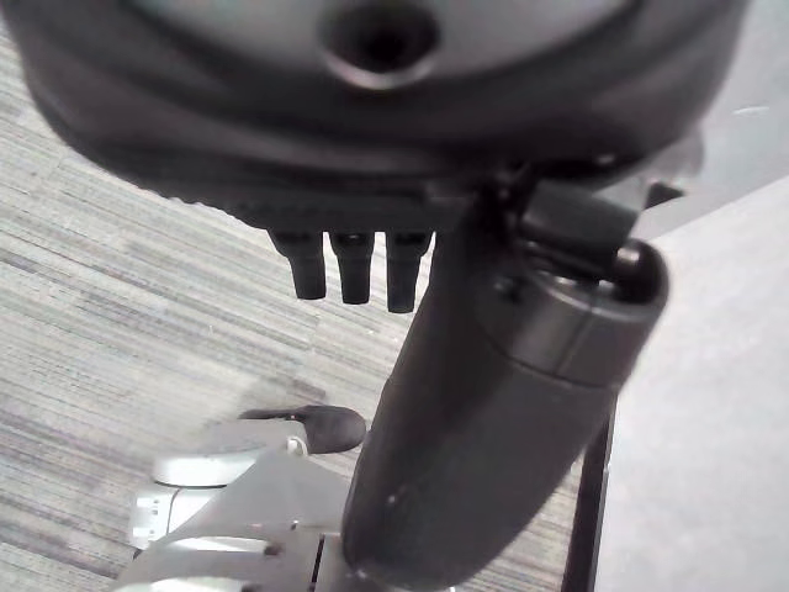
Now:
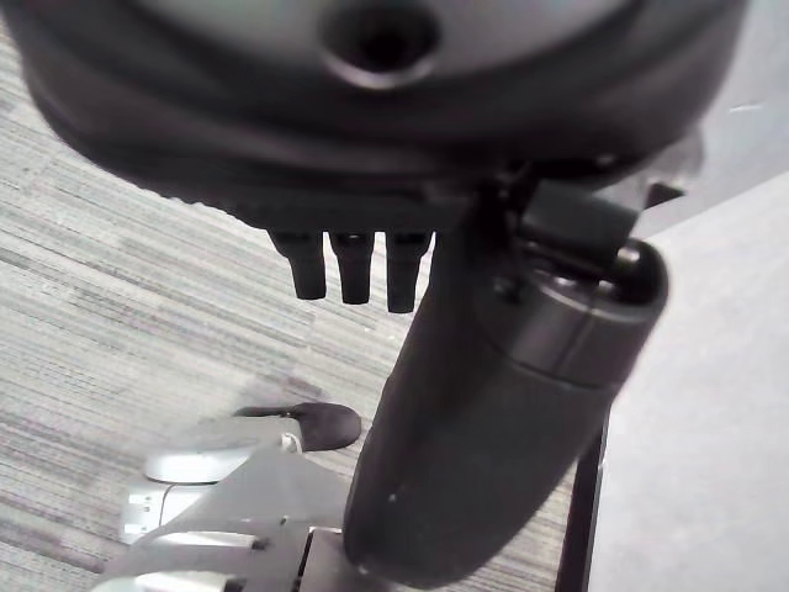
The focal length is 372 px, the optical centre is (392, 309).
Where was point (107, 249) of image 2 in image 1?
[114, 253]
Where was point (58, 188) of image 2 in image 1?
[65, 192]
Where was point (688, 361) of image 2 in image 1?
[694, 364]
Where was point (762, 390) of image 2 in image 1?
[769, 392]
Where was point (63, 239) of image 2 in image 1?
[70, 243]
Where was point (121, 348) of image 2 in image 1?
[127, 351]
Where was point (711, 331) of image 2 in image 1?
[717, 333]
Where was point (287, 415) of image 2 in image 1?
on the gripper
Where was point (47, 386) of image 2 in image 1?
[54, 389]
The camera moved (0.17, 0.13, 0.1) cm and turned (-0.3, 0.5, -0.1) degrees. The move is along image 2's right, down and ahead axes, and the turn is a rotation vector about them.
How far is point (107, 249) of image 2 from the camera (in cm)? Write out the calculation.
In image 1: (114, 253)
Lens distortion: small
Corrected for the turn = (114, 253) rotated by (0.3, -0.5, 0.1) degrees = (109, 250)
Disparity in x = 109 - 107 = 2 px, too small to triangulate
Depth by eye ≈ 71.4 cm
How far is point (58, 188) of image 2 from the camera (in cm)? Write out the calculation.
In image 1: (65, 192)
Lens distortion: small
Corrected for the turn = (65, 192) rotated by (0.3, -0.5, 0.1) degrees = (59, 188)
Disparity in x = 59 - 58 = 1 px, too small to triangulate
Depth by eye ≈ 64.8 cm
